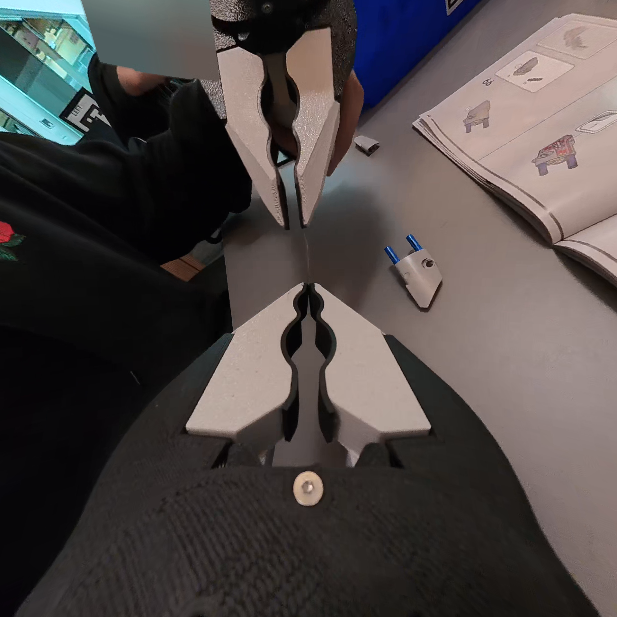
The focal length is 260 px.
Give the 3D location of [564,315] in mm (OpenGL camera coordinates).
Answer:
(132, -4, -133)

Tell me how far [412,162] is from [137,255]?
1.057ft

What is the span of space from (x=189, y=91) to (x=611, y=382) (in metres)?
0.394

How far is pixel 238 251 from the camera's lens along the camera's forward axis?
0.368 metres

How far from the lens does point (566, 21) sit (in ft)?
0.686

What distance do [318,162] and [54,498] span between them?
27.5cm

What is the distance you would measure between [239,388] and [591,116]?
0.253m

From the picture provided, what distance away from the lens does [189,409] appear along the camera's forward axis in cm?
6.8

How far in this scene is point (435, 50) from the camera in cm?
30.2

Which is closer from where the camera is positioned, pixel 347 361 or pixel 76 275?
pixel 347 361

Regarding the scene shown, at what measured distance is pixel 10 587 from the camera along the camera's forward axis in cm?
15.1

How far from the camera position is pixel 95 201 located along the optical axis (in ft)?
0.991

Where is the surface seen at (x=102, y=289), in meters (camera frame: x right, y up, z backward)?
(-0.196, 0.018, -0.246)

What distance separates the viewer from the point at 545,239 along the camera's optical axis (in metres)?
0.151

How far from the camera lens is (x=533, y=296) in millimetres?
144

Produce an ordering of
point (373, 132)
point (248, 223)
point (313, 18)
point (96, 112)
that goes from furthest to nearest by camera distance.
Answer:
point (96, 112), point (248, 223), point (373, 132), point (313, 18)

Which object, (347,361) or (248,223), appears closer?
(347,361)

